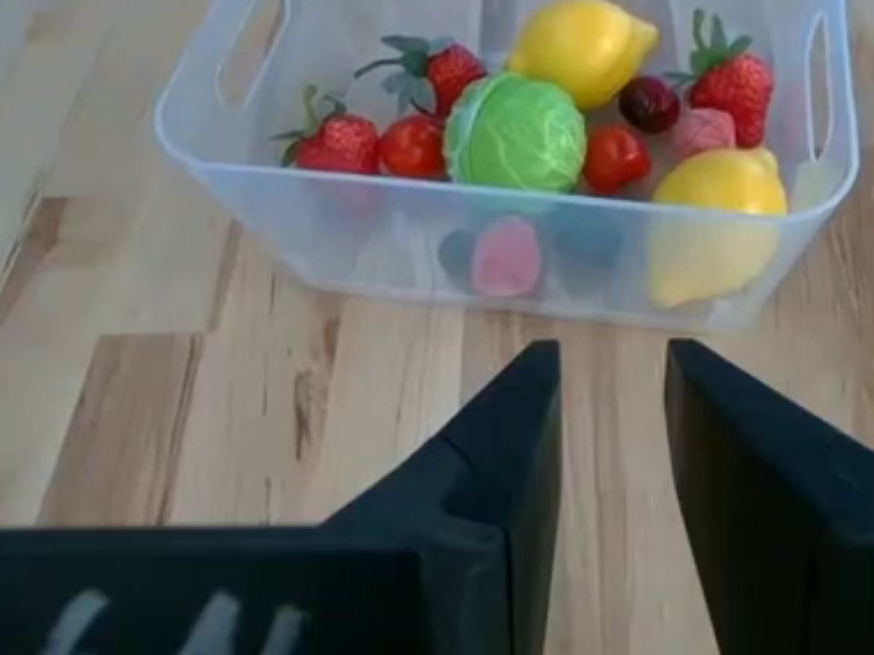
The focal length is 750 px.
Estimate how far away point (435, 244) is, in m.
0.23
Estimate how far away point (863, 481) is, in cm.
6.5
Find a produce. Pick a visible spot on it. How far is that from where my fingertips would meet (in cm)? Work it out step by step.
Where the fingertips would meet: pixel (622, 372), depth ≈ 10.9 cm
Produce: pixel (580, 49), depth ≈ 28.0 cm
Ahead = object depth - fingertip depth = 28.0 - 10.9 = 17.1 cm
Right of the fingertips ≈ 0.1 cm
Down from the fingertips ≈ -9.2 cm
Straight-line distance = √(ahead² + right² + down²) = √(17.1² + 0.1² + (-9.2)²) = 19.4 cm
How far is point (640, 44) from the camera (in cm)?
28.9
